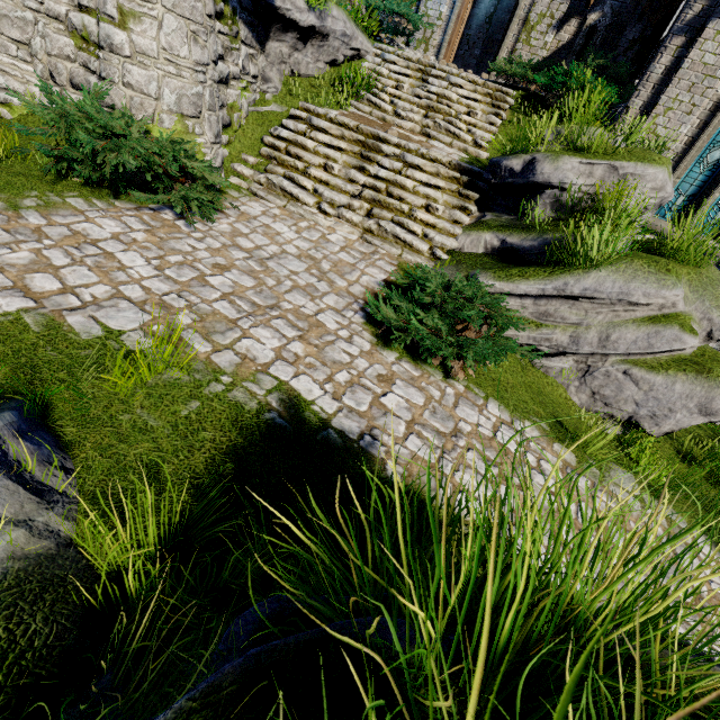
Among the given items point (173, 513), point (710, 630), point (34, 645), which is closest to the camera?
point (710, 630)

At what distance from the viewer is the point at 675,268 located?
5.23 m

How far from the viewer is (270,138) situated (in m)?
7.94

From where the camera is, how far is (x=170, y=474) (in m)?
2.62

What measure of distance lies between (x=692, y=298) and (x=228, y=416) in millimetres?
6590

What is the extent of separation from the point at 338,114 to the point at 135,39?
183 inches

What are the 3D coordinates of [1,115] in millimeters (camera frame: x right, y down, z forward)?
(-6306, -4306, 6336)

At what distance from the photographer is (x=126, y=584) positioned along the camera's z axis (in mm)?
1850

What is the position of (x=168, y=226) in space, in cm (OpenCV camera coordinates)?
(-284, -197, 533)

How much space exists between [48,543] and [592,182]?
8437 mm

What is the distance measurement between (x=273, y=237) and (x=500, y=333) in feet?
13.3

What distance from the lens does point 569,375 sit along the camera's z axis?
19.9ft

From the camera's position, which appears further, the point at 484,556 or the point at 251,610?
the point at 251,610

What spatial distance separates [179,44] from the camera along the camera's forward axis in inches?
223

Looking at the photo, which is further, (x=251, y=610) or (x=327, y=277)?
(x=327, y=277)

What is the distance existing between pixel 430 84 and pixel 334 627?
41.9ft

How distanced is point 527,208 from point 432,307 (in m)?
3.42

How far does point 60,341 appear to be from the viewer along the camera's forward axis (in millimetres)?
3148

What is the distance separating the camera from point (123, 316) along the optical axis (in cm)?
365

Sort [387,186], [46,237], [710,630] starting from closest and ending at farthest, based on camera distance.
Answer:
[710,630] < [46,237] < [387,186]

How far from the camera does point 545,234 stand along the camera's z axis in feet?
20.3

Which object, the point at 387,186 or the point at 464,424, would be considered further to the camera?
the point at 387,186

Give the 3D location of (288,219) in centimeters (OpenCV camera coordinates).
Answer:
(-136, -266, 684)
